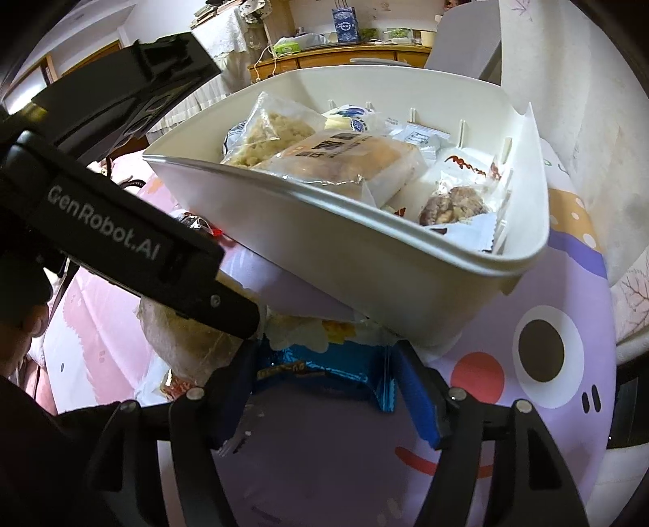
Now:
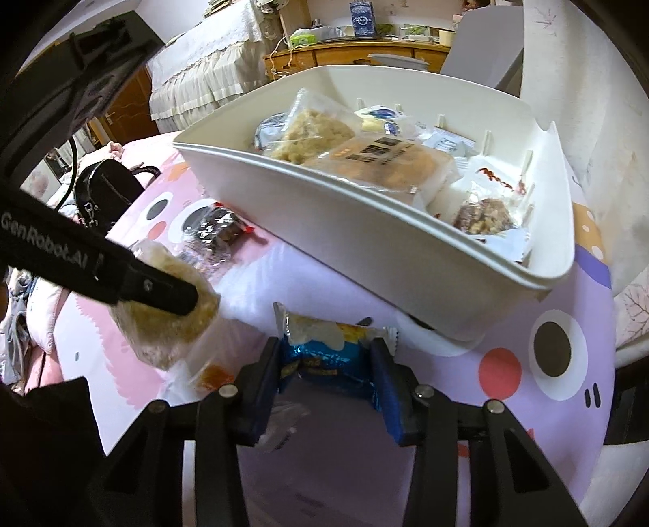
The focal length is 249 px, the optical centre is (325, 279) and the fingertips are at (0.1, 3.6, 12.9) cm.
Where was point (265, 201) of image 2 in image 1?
[226, 208]
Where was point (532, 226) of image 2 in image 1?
[509, 213]
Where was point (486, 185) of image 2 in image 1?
[456, 174]
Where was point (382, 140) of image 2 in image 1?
[339, 135]
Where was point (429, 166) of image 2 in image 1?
[387, 156]
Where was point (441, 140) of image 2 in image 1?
[412, 134]
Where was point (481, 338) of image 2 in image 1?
[453, 342]
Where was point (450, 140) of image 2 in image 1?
[422, 133]
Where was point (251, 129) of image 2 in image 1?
[220, 137]
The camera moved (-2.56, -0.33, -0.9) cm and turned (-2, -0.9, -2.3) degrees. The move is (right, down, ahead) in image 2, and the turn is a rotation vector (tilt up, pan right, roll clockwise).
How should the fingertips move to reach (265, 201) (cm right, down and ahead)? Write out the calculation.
Match in image 1: (226, 208)
Lens distortion: too large to triangulate
Depth by eye ≈ 15.1 cm
Right of the camera ≈ -3.9 cm
Down from the camera ≈ -5.0 cm
Offset = (right, down, depth) − fingertips = (-3.9, -5.0, 15.1) − (0.1, 3.6, 12.9) = (-4.0, -8.6, 2.2) cm
Between the fingers? no
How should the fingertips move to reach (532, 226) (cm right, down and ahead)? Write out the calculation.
Match in image 1: (509, 213)
Lens distortion: too large to triangulate
Depth by eye ≈ 11.7 cm
Right of the camera ≈ 13.4 cm
Down from the camera ≈ -3.4 cm
Offset = (right, down, depth) − fingertips = (13.4, -3.4, 11.7) − (0.1, 3.6, 12.9) = (13.3, -7.0, -1.2) cm
Between the fingers? no
